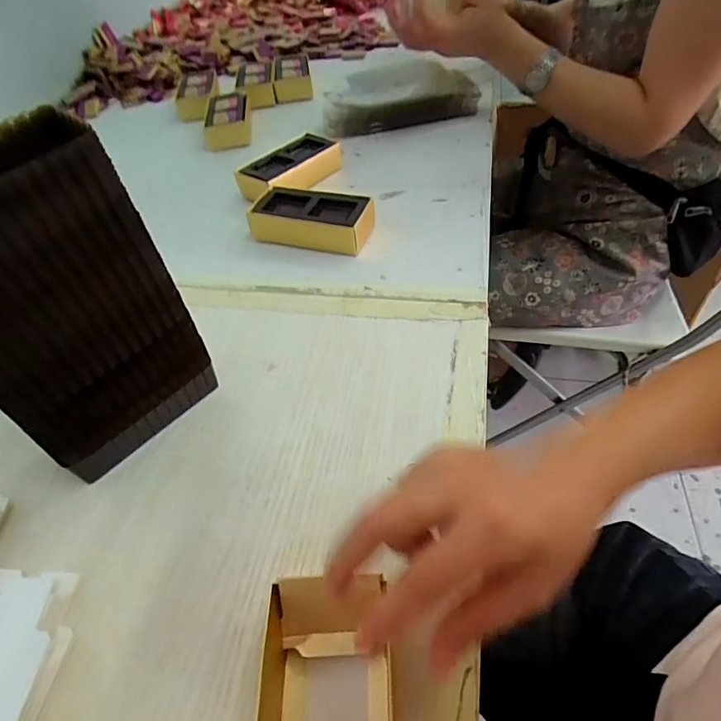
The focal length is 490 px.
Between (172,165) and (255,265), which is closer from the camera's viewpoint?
(255,265)

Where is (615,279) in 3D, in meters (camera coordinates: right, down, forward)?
(0.374, -0.119, 0.717)

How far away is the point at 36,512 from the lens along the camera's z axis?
1.032 feet

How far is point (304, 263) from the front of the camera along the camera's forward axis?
47.1 cm

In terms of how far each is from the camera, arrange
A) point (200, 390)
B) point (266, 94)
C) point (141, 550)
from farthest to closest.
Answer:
point (266, 94) → point (200, 390) → point (141, 550)

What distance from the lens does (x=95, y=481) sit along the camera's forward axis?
1.070 ft

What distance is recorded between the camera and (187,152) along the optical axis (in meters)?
0.657

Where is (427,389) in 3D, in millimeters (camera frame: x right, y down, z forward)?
(49, 21, 353)

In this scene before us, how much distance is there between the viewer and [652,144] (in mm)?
608

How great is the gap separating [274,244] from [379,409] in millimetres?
234

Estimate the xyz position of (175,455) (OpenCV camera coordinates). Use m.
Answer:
(-0.126, 0.065, 0.334)

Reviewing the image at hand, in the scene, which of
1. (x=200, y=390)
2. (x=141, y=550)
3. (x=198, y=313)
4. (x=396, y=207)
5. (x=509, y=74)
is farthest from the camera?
(x=509, y=74)

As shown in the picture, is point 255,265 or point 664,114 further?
point 664,114

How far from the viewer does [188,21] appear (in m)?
1.040

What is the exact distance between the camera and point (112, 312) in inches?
10.95

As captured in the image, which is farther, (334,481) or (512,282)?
(512,282)

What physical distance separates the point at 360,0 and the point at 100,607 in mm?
1176

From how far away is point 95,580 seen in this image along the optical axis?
0.280m

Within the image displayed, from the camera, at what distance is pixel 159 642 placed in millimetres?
258

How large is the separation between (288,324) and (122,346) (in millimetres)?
150

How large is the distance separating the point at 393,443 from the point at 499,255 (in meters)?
0.525

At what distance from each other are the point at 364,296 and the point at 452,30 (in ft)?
1.154

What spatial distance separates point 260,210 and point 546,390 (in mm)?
653
